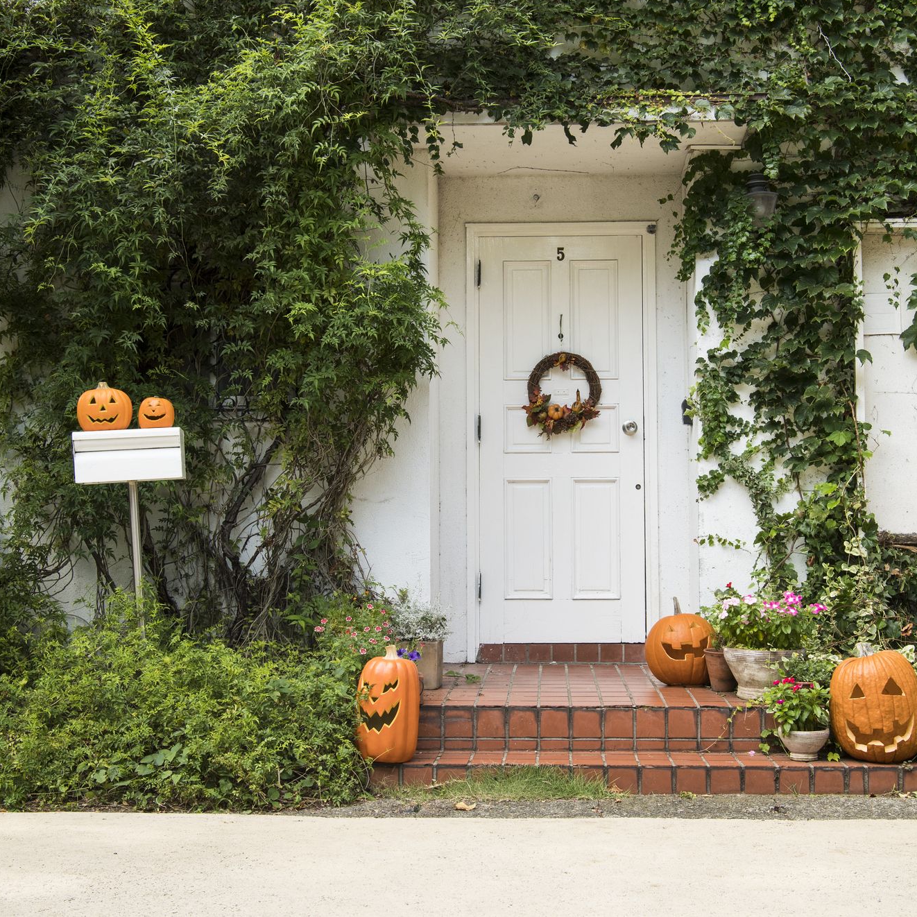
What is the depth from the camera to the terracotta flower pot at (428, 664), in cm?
481.6
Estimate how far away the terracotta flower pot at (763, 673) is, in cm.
454.7
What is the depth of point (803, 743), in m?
4.25
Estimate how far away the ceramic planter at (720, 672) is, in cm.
479.3
